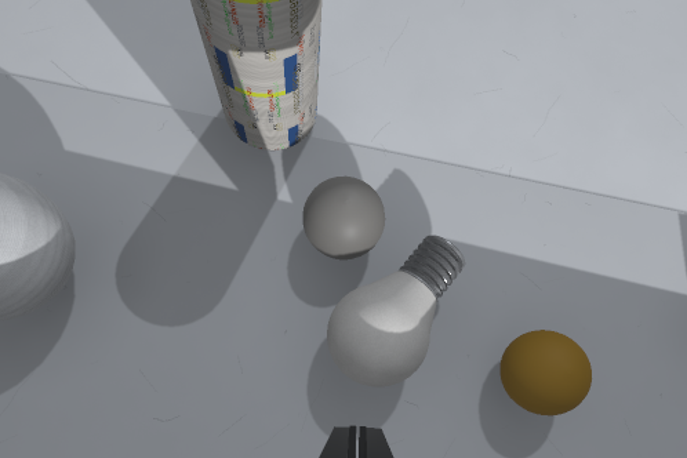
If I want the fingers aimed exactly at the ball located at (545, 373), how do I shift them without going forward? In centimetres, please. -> 8.6 cm right, then 0.2 cm up
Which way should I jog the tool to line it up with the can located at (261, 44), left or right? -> left
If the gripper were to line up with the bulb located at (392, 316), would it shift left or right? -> right
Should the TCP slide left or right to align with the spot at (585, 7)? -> right
